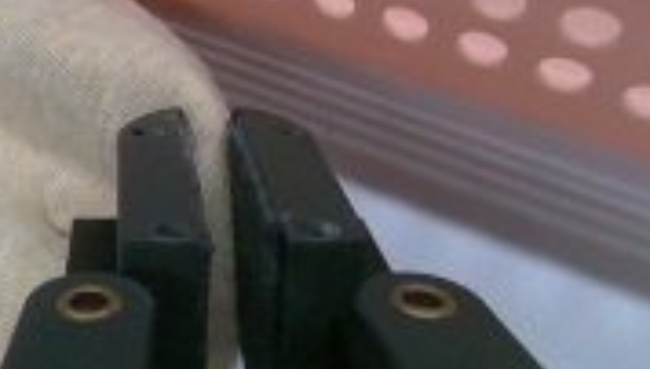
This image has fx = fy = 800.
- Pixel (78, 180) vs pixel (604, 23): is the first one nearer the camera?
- Yes.
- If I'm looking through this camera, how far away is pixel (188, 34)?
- Roughly 7.4 in.
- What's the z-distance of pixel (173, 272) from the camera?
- Roughly 2.9 in.
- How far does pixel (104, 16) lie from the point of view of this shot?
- Roughly 4.3 in.
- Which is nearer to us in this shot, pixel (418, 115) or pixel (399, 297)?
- Pixel (399, 297).
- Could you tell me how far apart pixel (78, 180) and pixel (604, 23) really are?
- Roughly 3.5 in.
